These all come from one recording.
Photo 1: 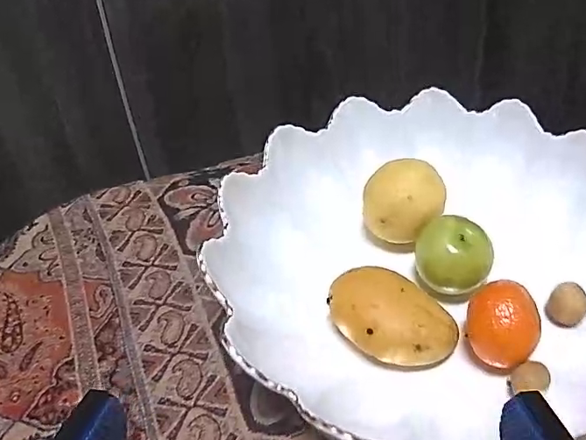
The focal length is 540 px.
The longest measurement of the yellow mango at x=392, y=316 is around 7.5cm.
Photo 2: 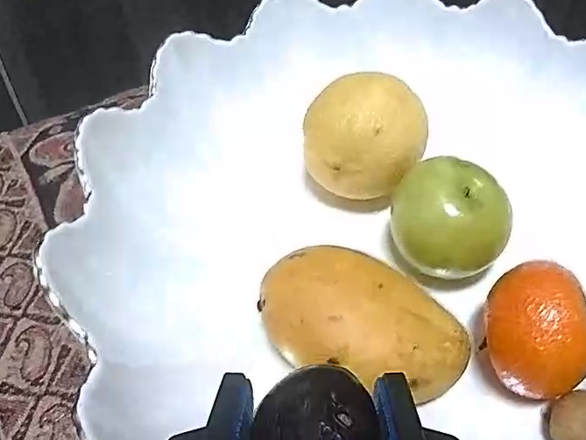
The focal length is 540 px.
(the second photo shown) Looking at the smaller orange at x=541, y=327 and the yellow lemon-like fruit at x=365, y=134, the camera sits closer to the smaller orange.
